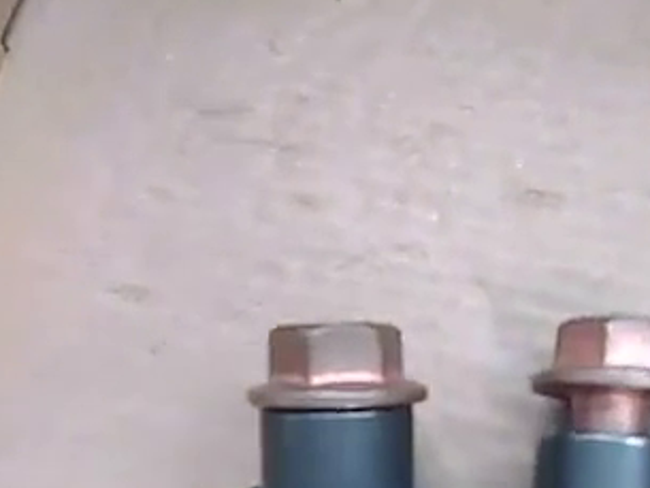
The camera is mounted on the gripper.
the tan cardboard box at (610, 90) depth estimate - 15.0 centimetres
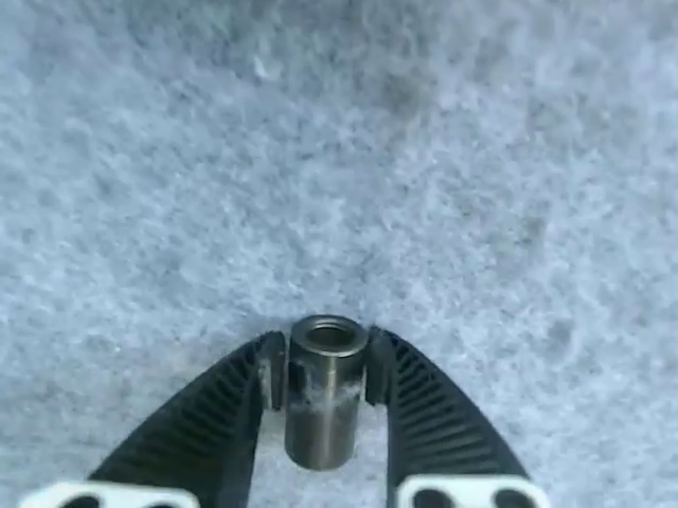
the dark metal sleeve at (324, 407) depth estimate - 10.7 centimetres
